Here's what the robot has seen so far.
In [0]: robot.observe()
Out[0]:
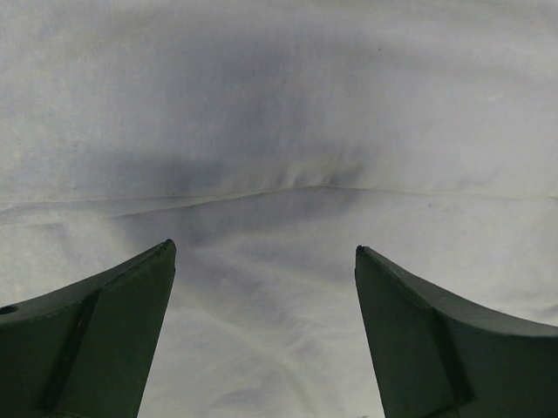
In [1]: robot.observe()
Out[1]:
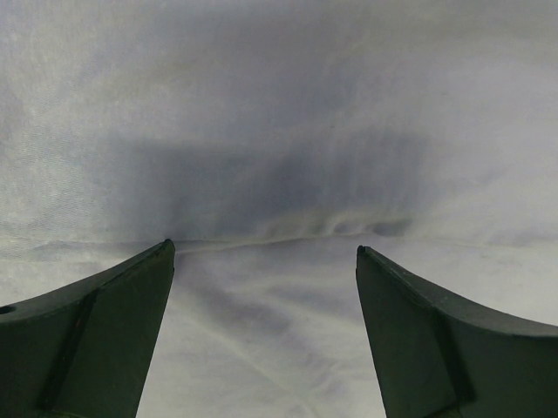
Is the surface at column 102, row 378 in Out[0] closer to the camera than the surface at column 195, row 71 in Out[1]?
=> Yes
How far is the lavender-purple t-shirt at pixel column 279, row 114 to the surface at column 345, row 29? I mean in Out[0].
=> 5.0 cm
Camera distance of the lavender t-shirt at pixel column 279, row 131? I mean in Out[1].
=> 14.6 cm
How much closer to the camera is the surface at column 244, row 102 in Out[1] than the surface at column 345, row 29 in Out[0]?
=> 2.1 cm
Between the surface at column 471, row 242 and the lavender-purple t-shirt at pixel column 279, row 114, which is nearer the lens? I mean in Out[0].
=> The lavender-purple t-shirt at pixel column 279, row 114
